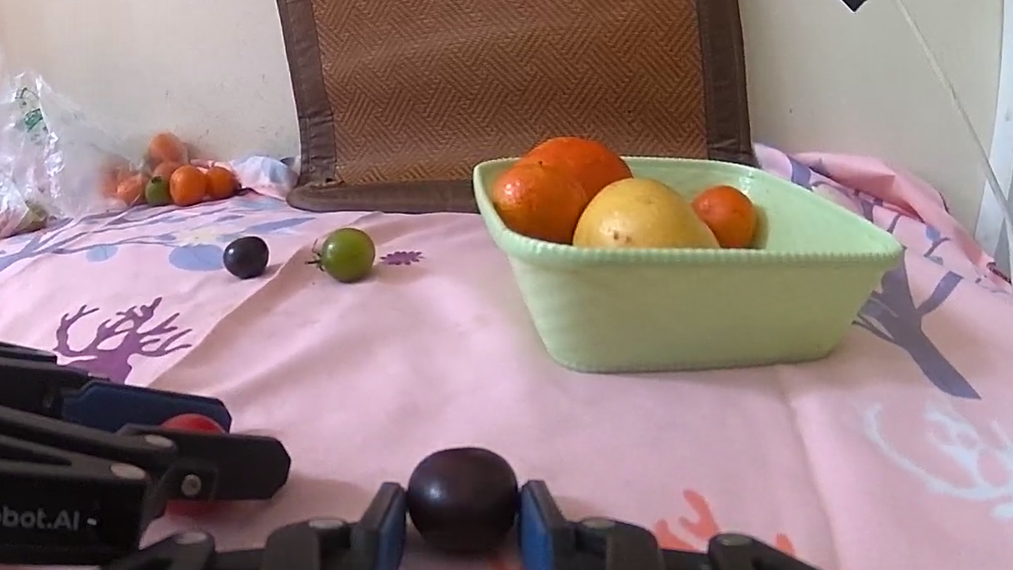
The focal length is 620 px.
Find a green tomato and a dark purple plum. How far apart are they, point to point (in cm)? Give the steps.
Green tomato: pixel (348, 254), depth ≈ 31.4 cm
Dark purple plum: pixel (462, 500), depth ≈ 14.1 cm
Offset across the image ≈ 10.1 cm
Depth offset = 31.4 − 14.1 = 17.3 cm
Straight-line distance = √(offset across the image² + depth offset²) = √(10.1² + 17.3²) = 20.0 cm
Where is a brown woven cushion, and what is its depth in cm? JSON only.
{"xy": [515, 17], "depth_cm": 44.3}
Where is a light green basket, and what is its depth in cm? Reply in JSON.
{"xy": [690, 317], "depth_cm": 21.0}
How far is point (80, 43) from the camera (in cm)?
56.0
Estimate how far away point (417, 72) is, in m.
0.487
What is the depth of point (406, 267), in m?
0.336
